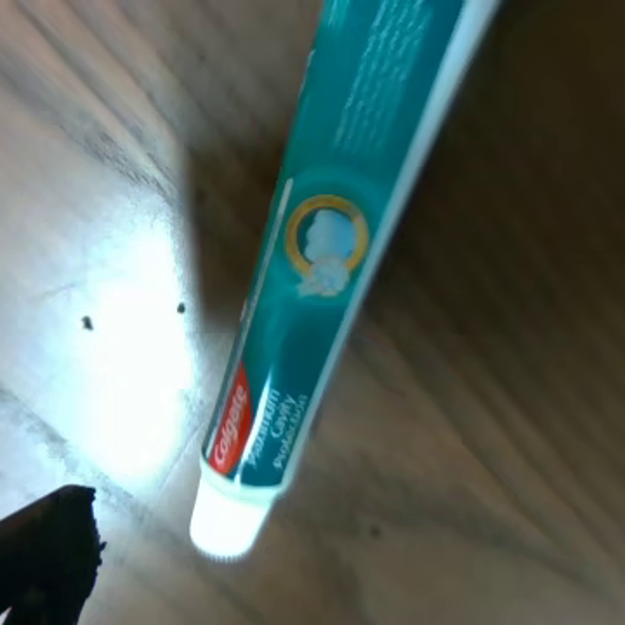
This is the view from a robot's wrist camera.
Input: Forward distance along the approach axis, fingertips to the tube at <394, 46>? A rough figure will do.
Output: 0.03 meters
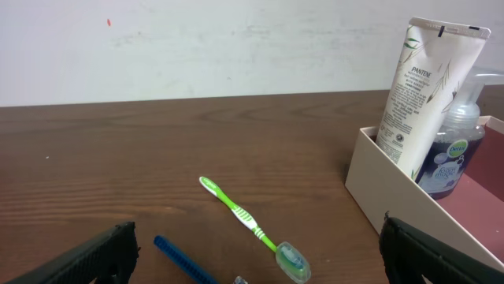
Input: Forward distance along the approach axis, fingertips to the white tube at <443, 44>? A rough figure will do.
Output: 0.15 meters
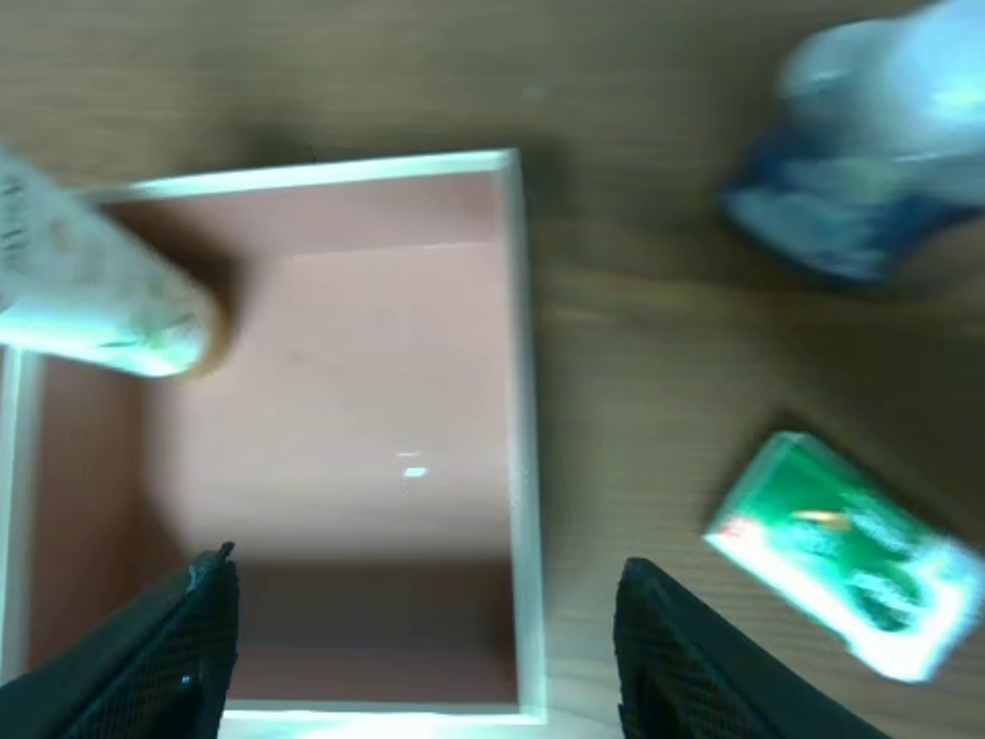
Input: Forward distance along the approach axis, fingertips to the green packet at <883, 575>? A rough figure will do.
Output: 0.13 meters
